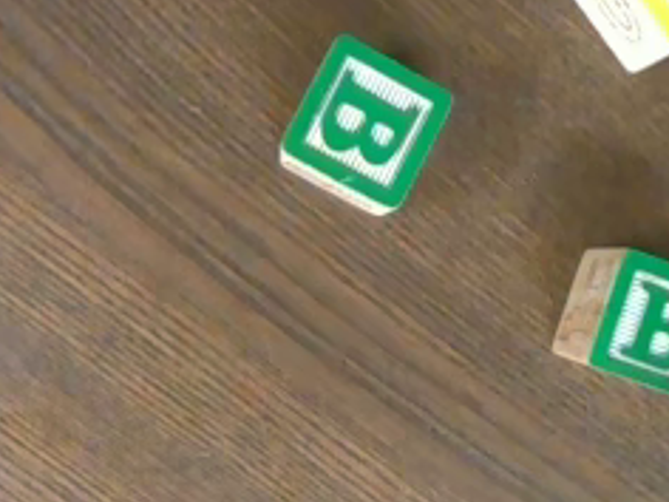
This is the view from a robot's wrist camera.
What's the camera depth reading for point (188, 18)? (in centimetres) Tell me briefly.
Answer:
Approximately 23.7 cm.
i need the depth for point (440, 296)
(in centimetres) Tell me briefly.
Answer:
Maybe 23.9 cm.
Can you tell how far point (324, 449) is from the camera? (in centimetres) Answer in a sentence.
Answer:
Its depth is about 23.7 cm.
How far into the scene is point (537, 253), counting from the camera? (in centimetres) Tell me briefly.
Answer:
Around 24.1 cm.
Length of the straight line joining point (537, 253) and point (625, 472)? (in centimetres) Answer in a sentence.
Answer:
It's about 6.5 cm.
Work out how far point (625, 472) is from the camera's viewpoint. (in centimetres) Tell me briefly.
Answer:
Depth: 24.1 cm.
